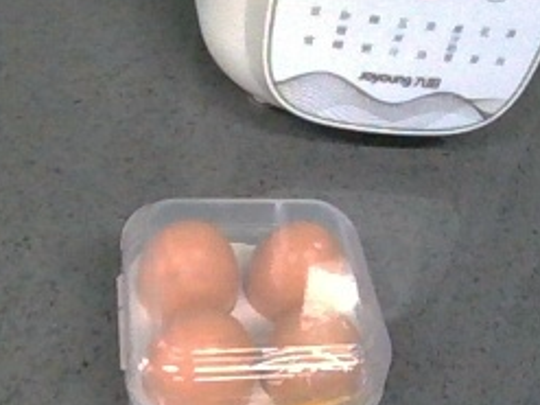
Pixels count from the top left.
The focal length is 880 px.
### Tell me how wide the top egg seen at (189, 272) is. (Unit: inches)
1.5 inches.

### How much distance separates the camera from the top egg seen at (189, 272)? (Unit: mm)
341 millimetres.

